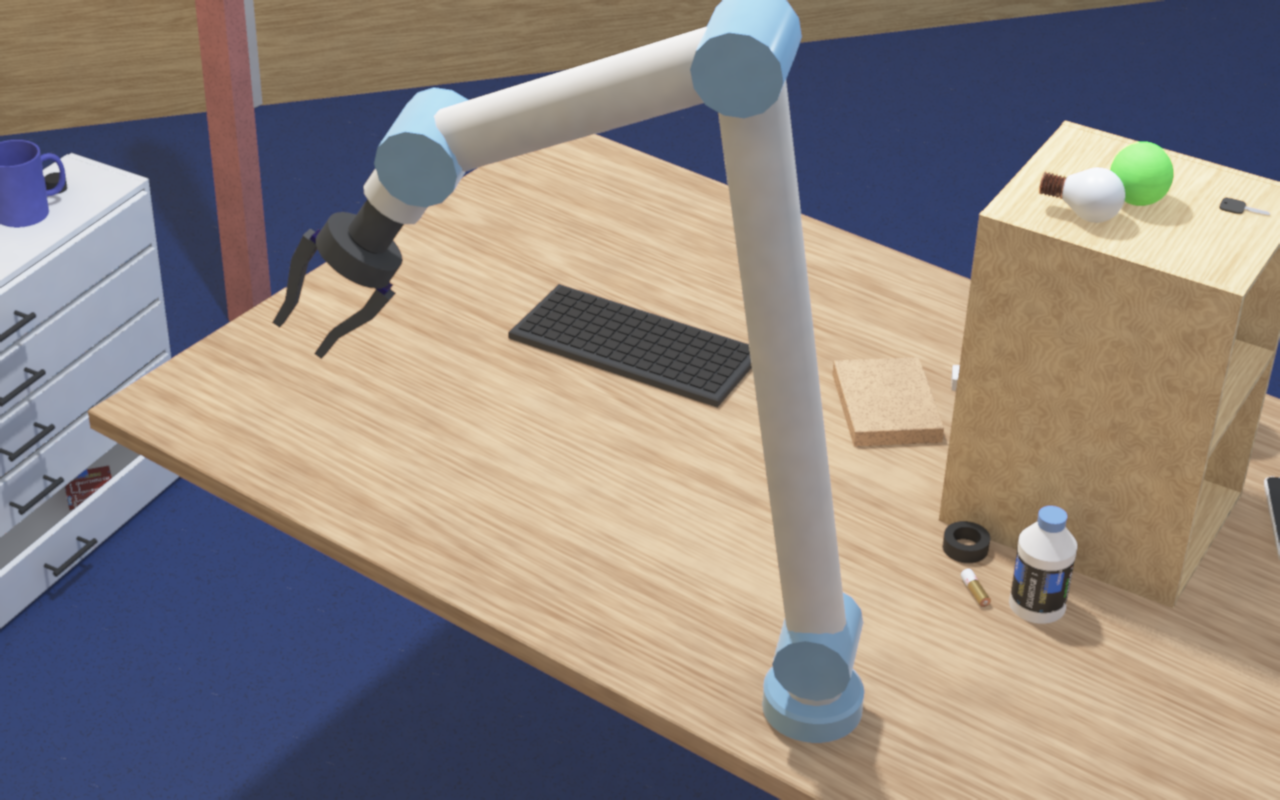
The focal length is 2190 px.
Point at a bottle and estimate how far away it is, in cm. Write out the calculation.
Position in the image: (1043, 568)
Endpoints: (1016, 559), (1072, 569)
Span in the image = √((1072 − 1016)² + (569 − 559)²) = 57 px
Physical span ≈ 6.1 cm
Distance from the camera = focal length × physical span / span in the image = 2190 × 6.1 / 57 = 234.4 cm
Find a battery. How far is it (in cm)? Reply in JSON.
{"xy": [975, 588], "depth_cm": 243.0}
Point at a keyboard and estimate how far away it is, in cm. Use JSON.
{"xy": [635, 344], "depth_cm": 278.9}
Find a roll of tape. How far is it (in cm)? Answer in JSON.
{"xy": [964, 550], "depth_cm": 247.3}
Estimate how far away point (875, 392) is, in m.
2.706
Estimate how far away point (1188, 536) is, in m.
2.369
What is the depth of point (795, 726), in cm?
223.7
